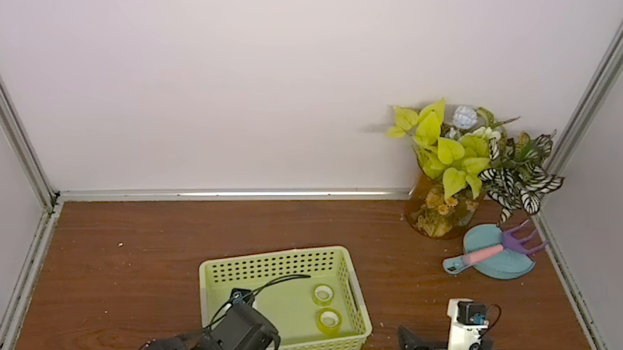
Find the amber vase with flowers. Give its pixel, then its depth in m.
(436, 214), 1.104 m
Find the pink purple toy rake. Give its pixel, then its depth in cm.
(509, 243), 113.3 cm
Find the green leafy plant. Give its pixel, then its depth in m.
(507, 172), 0.913 m
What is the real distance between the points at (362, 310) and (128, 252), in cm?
52.7
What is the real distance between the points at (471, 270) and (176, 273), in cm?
62.4
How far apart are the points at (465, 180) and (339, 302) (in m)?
0.333
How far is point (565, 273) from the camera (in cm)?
114.9
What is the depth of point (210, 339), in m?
0.607
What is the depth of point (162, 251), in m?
1.134
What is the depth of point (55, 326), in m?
0.989
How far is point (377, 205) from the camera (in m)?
1.210
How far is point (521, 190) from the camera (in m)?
0.919
